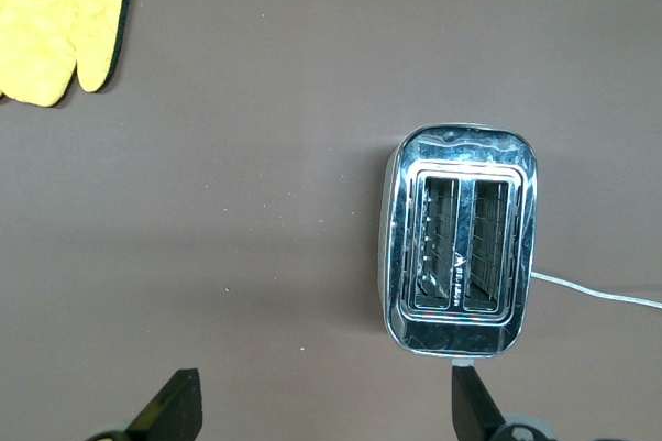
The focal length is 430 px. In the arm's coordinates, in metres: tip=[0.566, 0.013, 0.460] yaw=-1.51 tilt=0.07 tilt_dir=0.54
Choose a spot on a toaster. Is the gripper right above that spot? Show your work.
Toaster: pixel (460, 249)
Where the gripper would land: (354, 242)
Error right in the image ~ 0.116 m
Error up in the image ~ 0.011 m
Image right, in the arm's axes = (cos(yaw), sin(yaw)) = (cos(-1.51), sin(-1.51)) = (0.061, -0.998)
Image up, in the arm's axes = (-sin(yaw), cos(yaw)) = (0.998, 0.061)
Move = error right * image right + error up * image up = 0.116 * (0.061, -0.998) + 0.011 * (0.998, 0.061) = (0.018, -0.115) m
Goal = tip + move = (0.566, 0.013) + (0.018, -0.115) = (0.584, -0.102) m
Distance to move = sqrt(0.018**2 + (-0.115)**2) = 0.116 m
Lined up (within 0.02 m)? 0.116 >= 0.02, so no
